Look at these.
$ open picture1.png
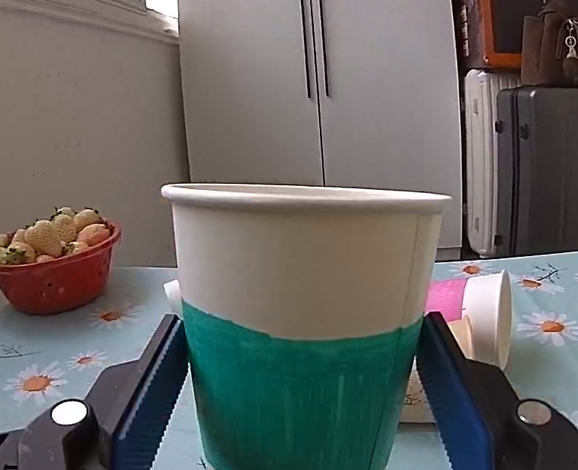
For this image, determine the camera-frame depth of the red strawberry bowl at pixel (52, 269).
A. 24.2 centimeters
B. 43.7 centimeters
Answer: B.
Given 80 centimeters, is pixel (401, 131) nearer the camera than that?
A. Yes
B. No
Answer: B.
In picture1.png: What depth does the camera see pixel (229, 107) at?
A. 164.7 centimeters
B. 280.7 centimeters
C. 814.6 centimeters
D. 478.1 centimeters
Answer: A.
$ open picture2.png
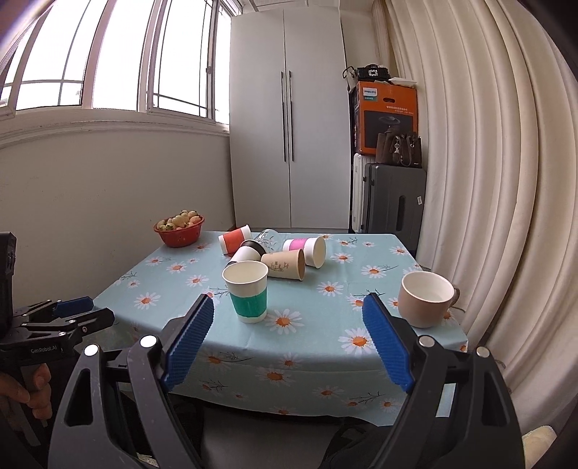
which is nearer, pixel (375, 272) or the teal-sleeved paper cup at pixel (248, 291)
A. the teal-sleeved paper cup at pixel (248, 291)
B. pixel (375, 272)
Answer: A.
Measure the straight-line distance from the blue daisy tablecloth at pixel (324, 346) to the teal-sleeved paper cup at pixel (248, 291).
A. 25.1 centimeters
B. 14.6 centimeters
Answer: B.
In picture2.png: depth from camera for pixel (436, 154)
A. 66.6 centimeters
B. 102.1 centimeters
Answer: B.
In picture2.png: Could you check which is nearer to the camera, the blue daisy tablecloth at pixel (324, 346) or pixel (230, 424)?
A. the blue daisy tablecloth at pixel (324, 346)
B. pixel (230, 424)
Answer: A.
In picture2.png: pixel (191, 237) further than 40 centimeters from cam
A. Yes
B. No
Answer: A.
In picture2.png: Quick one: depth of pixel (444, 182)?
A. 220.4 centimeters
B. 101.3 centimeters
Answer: B.
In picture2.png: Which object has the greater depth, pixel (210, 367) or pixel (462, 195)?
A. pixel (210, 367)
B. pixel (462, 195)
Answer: B.
